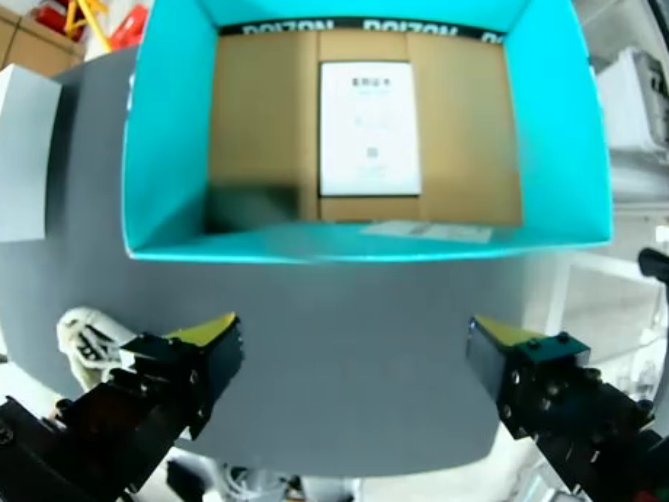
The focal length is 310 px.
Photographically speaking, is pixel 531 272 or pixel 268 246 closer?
pixel 268 246

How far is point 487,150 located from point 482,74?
0.101 metres

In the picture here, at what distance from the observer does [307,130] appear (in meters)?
0.336

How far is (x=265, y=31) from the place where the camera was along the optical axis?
31.3 cm

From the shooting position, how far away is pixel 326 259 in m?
0.196

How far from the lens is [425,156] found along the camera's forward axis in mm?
331

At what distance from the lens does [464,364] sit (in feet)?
1.190

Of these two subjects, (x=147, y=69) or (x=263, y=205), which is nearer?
(x=147, y=69)

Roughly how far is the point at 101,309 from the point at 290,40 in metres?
0.491

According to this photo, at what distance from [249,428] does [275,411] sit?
0.062 meters

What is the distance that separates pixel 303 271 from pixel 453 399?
0.270 metres

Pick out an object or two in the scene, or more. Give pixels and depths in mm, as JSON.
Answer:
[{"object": "shoebox", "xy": [169, 89], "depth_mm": 241}]

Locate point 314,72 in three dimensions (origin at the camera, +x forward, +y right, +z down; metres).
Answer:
(0.325, -0.027, -0.213)

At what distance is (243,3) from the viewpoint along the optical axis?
0.838 ft

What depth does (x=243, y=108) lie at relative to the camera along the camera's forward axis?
33.6cm

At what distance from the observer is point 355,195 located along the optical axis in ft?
1.122

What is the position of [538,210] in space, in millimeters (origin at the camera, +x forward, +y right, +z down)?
(293, 231, -40)

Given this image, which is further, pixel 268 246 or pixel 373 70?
pixel 373 70
